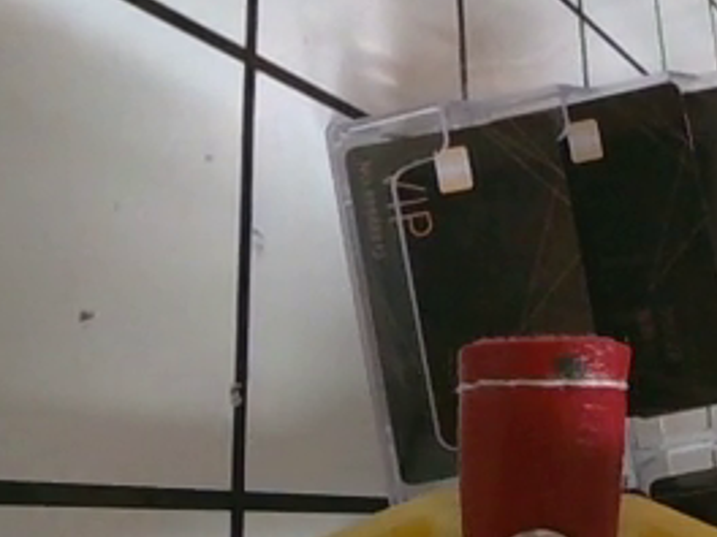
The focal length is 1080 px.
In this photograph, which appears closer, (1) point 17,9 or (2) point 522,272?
(1) point 17,9

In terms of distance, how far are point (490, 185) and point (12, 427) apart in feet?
0.430

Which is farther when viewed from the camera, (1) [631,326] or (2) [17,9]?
(1) [631,326]

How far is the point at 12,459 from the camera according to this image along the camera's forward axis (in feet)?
0.622

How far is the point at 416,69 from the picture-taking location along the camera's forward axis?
0.319 meters

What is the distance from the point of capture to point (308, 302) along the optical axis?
259 mm

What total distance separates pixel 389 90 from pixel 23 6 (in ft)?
0.405

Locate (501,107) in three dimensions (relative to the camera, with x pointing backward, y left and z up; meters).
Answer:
(-0.275, -0.037, 0.042)

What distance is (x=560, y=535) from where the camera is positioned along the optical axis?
0.238ft

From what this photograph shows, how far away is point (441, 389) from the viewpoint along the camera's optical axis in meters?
0.271

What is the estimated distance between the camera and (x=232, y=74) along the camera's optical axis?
0.250m

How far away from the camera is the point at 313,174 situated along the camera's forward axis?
268mm

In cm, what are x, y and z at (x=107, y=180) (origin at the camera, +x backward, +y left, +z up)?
(-21.5, 4.8, 1.8)

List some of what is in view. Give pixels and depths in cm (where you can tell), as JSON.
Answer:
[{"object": "clear rack", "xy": [365, 321]}, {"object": "red strip", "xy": [547, 443], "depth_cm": 7.3}, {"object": "credit cards", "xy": [642, 267], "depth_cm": 27.6}]

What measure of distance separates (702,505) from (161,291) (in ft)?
0.499

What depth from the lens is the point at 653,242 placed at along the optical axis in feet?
0.907

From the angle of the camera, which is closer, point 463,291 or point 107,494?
point 107,494

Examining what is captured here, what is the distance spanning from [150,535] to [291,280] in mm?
69
